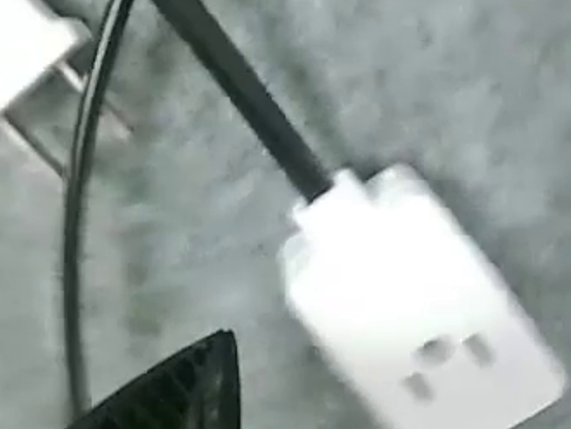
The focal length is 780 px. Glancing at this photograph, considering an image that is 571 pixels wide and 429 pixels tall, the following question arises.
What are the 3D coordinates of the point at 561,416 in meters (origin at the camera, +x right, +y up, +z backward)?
(0.059, -0.043, -0.165)

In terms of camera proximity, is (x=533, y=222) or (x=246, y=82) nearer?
(x=246, y=82)

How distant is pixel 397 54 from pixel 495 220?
0.04 metres

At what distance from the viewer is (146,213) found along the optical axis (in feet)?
0.45

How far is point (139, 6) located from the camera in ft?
0.41

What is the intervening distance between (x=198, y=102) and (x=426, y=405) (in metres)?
0.07

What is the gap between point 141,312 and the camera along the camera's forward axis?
145 mm

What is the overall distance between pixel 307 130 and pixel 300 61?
1.2 centimetres

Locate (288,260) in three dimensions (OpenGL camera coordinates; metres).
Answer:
(0.000, -0.008, -0.143)

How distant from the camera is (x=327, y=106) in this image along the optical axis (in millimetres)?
135

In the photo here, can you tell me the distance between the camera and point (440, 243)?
0.428 ft

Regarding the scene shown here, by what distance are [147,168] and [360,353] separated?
0.163 feet

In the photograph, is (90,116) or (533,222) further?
(533,222)

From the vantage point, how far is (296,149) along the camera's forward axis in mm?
124

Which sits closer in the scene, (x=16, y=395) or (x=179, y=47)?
(x=179, y=47)

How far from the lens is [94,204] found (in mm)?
136

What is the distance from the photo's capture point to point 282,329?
15.0cm
